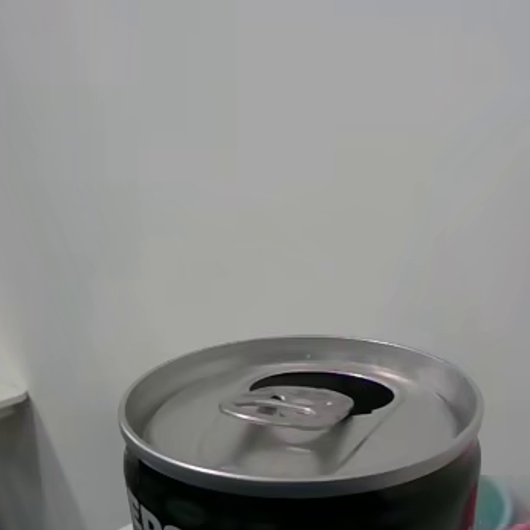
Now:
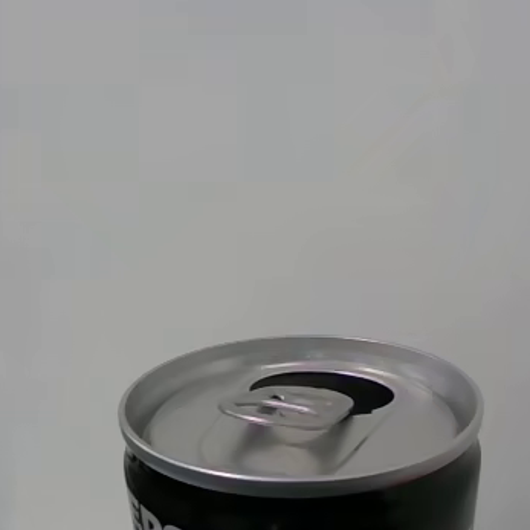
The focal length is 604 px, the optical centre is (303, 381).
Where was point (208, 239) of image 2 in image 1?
[348, 232]
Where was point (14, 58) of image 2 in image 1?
[228, 132]
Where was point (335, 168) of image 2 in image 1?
[419, 190]
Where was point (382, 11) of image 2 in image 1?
[442, 116]
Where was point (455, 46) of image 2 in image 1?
[475, 132]
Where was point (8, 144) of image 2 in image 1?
[217, 182]
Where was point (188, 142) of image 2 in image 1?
[339, 179]
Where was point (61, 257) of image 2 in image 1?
[248, 251]
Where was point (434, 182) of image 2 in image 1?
[468, 195]
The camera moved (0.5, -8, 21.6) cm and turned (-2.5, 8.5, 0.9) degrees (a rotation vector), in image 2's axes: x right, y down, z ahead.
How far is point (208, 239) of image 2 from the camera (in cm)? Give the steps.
In image 1: (348, 232)
Lens distortion: small
Corrected for the turn = (348, 232) rotated by (2.5, -8.5, -0.9) degrees = (256, 204)
Disparity in x = 256 − 208 = 48 px
Pixels from centre = 256 − 303 = -47 px
Depth = (focal length × move right − pixels from centre × move ahead) / disparity = (604 × 0.5 − (-47) × 21.6) / 48 = (302 − (-1015.2)) / 48 = 1317.2 / 48 = 27.4 cm
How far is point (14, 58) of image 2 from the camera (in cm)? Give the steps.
In image 1: (228, 132)
Lens distortion: too large to triangulate
Depth by eye ≈ 35.0 cm
